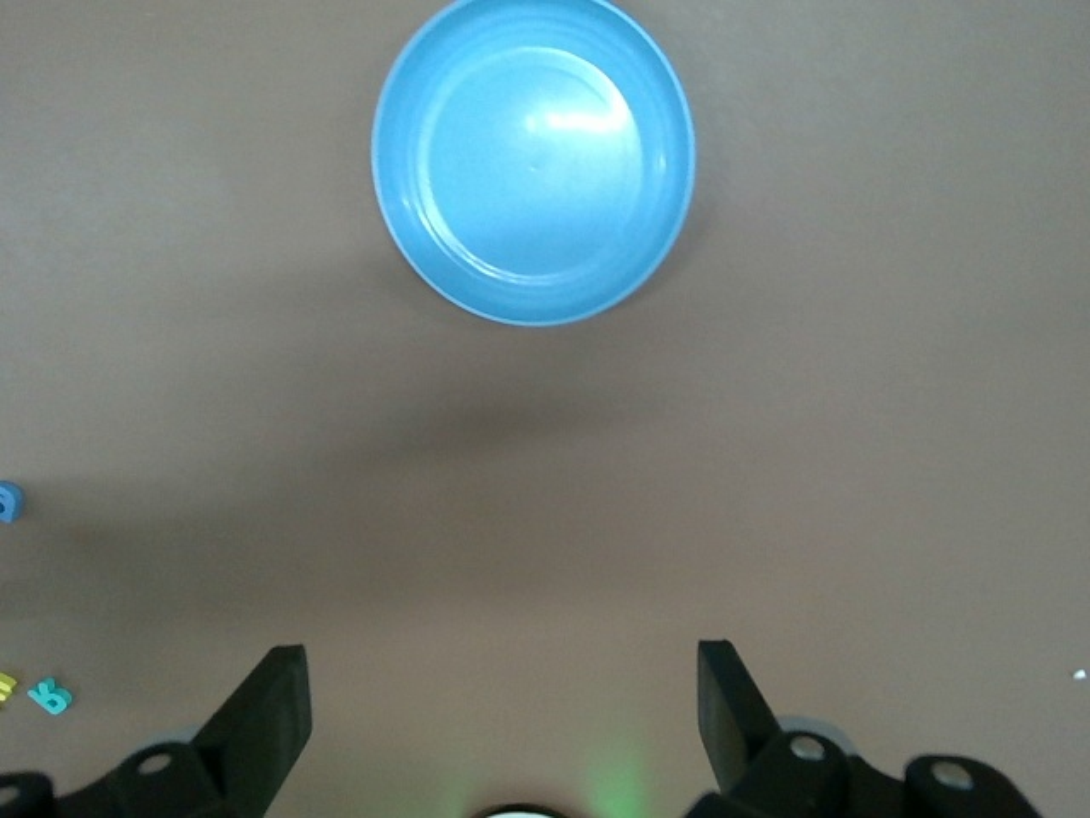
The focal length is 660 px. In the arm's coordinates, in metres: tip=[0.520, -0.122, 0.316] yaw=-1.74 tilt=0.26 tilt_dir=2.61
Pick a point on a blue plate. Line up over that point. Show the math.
Blue plate: at (535, 140)
Going straight down, the gripper lands at: (571, 336)
Gap right in the image ≈ -0.022 m
Gap up in the image ≈ 0.127 m
Image right, in the arm's axes = (cos(yaw), sin(yaw)) = (cos(-1.74), sin(-1.74)) = (-0.168, -0.986)
Image up, in the arm's axes = (-sin(yaw), cos(yaw)) = (0.986, -0.168)
Move = gap right * image right + gap up * image up = -0.022 * (-0.168, -0.986) + 0.127 * (0.986, -0.168) = (0.129, 0.000) m
Target = tip + move = (0.520, -0.122) + (0.129, 0.000) = (0.649, -0.122) m
Length of the move = sqrt(0.129^2 + 0.000^2) = 0.129 m
Lined up already (within 0.02 m)? 0.129 >= 0.02, so no
